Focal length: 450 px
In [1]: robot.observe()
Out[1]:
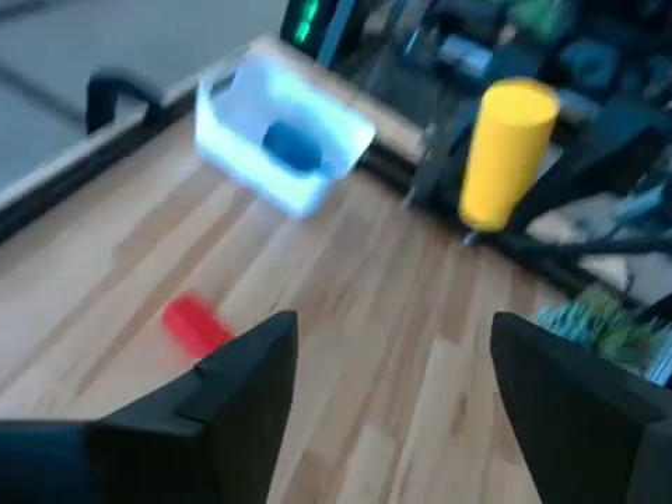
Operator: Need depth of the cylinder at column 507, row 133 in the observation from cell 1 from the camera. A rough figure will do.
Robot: 18 centimetres
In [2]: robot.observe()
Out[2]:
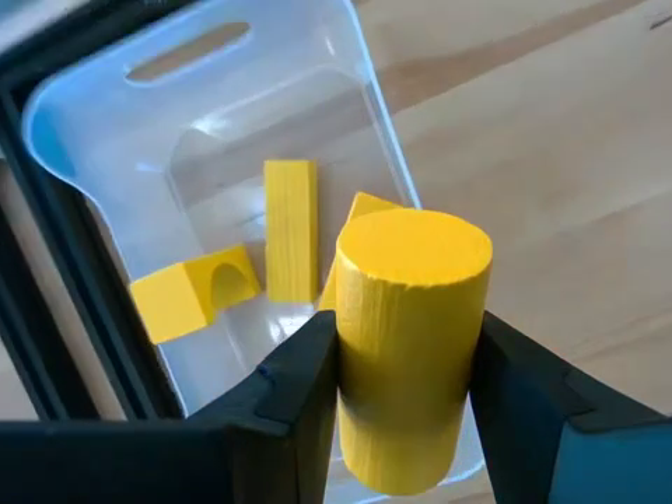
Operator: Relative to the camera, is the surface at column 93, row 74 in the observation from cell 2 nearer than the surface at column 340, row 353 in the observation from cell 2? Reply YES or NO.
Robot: NO
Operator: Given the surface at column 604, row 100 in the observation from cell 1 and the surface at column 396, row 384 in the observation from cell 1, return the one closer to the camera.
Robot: the surface at column 604, row 100 in the observation from cell 1
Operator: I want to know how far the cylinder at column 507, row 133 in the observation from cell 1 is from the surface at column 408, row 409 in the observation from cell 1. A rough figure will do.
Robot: 35 centimetres
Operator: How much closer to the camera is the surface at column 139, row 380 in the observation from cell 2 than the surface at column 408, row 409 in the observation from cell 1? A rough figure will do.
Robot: 20 centimetres
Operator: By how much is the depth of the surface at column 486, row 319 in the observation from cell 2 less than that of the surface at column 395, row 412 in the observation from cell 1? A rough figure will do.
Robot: 36 centimetres
